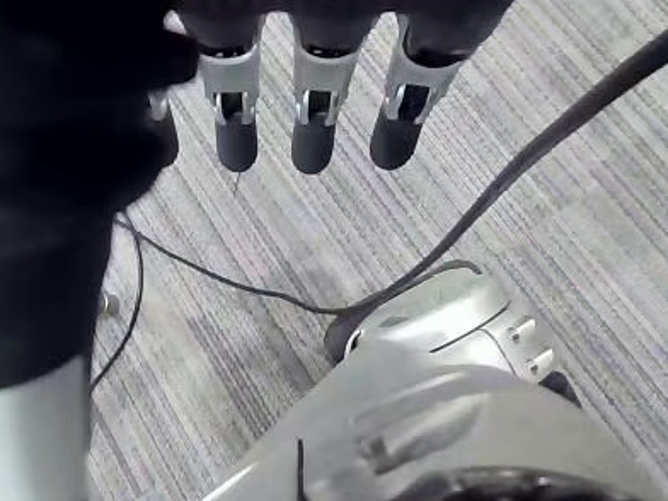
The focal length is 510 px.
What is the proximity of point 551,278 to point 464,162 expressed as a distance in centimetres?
14.9

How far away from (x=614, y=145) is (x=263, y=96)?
14.85 inches

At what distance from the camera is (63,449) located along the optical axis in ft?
0.23

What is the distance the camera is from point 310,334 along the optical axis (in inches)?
23.36

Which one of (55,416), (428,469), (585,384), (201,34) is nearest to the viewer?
(55,416)

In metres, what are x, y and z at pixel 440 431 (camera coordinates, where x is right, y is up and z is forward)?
(0.027, -0.048, 0.142)

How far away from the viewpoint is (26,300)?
5.5cm

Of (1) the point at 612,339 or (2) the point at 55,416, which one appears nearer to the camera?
(2) the point at 55,416

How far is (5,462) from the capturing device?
0.211 ft

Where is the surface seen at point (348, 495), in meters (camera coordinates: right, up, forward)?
(0.003, -0.053, 0.112)

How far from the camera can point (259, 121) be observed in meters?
0.63

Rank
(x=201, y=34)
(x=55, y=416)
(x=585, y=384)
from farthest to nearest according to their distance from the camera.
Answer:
(x=585, y=384) → (x=201, y=34) → (x=55, y=416)

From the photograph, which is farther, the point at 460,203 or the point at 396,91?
the point at 460,203

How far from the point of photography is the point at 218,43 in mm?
105

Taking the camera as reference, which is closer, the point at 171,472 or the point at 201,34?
the point at 201,34

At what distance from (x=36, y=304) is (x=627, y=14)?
0.68 meters

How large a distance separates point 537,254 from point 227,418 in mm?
384

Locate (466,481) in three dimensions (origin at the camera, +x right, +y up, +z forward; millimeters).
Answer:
(27, -49, 114)

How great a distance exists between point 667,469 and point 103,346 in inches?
24.22

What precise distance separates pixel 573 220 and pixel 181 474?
1.696ft

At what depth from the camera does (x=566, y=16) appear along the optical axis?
1.984 feet

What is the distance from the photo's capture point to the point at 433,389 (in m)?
0.17

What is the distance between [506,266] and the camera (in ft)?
1.91
